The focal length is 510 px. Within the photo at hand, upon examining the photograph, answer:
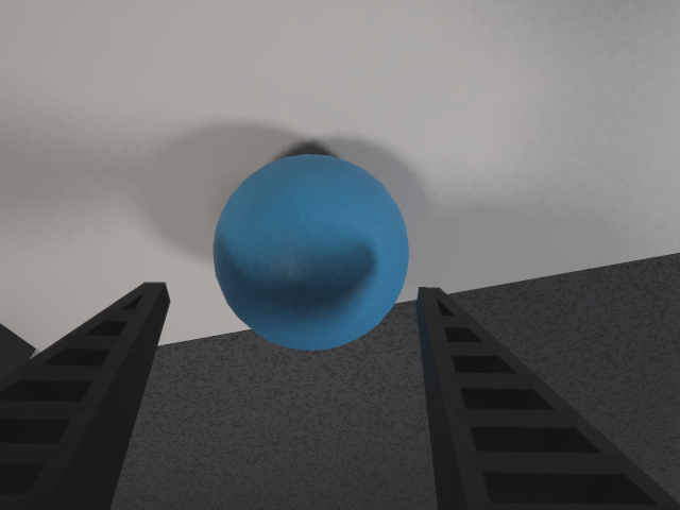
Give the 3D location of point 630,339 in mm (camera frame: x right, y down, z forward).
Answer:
(122, 35, 213)

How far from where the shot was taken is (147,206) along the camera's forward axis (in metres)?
0.17

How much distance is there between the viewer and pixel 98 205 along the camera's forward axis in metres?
0.18

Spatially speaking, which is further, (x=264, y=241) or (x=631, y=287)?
(x=631, y=287)

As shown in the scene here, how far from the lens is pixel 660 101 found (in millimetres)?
148

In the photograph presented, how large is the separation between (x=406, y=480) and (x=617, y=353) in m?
0.14

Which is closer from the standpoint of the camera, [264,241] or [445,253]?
[264,241]

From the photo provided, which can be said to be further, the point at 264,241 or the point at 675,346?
the point at 675,346

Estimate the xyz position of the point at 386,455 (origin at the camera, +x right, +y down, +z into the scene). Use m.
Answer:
(0.025, 0.107, 0.273)

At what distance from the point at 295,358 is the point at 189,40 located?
0.450ft

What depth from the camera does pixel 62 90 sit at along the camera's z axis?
15.1 centimetres

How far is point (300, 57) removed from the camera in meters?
0.14

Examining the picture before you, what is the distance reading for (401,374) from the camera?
9.09 inches

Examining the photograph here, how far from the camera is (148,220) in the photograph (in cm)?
17.9

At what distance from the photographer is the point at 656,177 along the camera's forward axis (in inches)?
6.45

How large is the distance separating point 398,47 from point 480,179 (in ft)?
0.17

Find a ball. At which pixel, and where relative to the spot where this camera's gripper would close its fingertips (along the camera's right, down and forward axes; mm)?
(310, 252), offset (4, -9, 8)

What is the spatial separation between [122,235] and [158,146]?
41 millimetres
